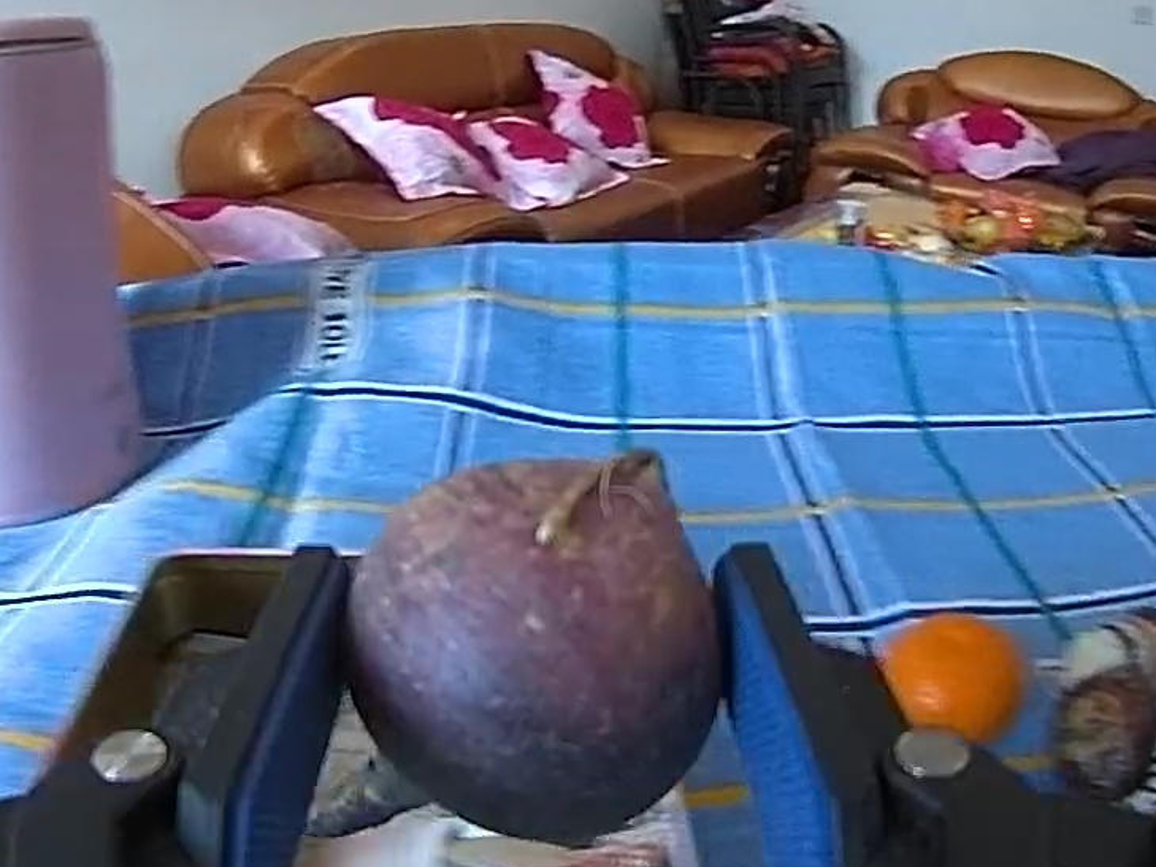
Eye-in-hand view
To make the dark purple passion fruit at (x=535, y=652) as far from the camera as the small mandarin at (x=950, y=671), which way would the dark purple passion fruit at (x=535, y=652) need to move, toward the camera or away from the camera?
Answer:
Away from the camera
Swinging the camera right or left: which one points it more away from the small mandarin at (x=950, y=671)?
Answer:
Left
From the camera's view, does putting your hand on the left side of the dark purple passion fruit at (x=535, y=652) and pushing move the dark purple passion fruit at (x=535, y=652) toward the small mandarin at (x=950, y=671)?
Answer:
Yes
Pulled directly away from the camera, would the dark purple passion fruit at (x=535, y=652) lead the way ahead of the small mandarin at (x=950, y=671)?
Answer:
No
